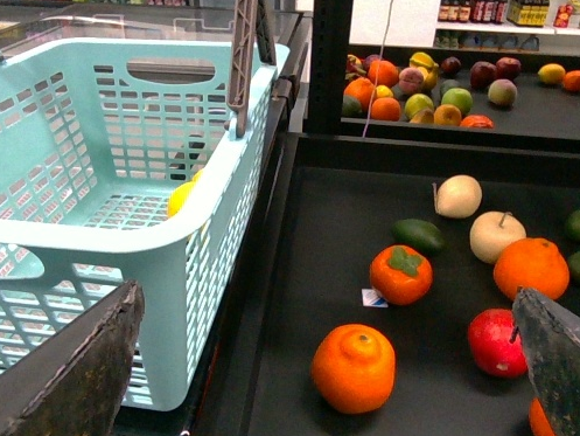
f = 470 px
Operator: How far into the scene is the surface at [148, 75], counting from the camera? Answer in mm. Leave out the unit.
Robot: 552
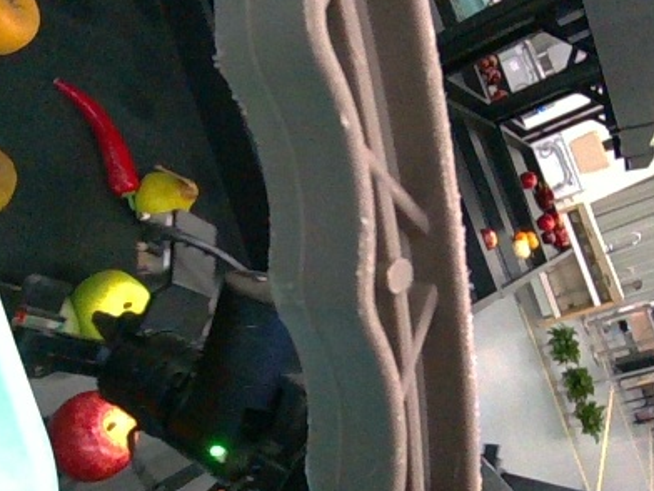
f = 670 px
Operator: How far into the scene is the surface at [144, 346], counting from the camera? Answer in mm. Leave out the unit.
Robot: 361
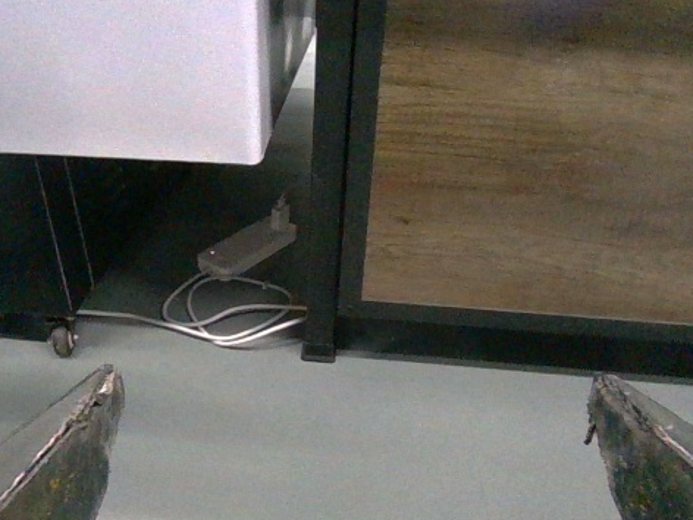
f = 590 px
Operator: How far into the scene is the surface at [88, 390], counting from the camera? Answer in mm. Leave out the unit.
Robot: 85
